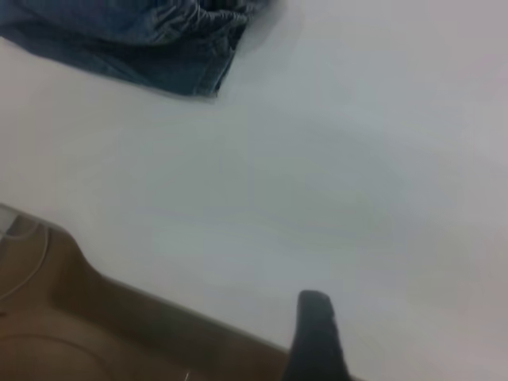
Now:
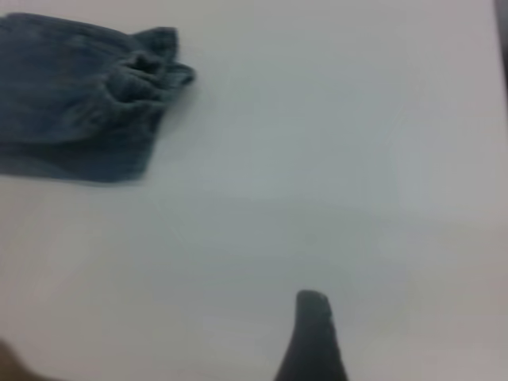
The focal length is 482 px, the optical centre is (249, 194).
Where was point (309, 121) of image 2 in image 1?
[401, 59]
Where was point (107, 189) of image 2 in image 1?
[178, 101]
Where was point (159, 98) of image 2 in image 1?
[244, 11]
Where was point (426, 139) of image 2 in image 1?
out of view
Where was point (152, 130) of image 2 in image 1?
[231, 45]
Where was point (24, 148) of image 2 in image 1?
[102, 45]
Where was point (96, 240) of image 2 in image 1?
[160, 150]
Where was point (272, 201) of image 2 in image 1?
[344, 141]
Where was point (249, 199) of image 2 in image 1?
[320, 135]
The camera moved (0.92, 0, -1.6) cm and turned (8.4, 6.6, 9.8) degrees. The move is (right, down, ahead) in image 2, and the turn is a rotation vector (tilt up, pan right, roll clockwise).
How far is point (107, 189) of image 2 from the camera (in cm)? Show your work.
Match in image 1: (178, 101)
Lens distortion: small
Corrected for the turn = (178, 101) rotated by (-8.4, -6.6, -9.8) degrees = (113, 189)
Parallax in x = 113 - 107 = 6 px, too small to triangulate
Depth ≈ 49.1 cm
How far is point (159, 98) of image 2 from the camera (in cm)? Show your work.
Match in image 1: (244, 11)
Lens distortion: small
Corrected for the turn = (244, 11) rotated by (-8.4, -6.6, -9.8) degrees = (165, 94)
Parallax in x = 165 - 159 = 6 px, too small to triangulate
Depth ≈ 48.8 cm
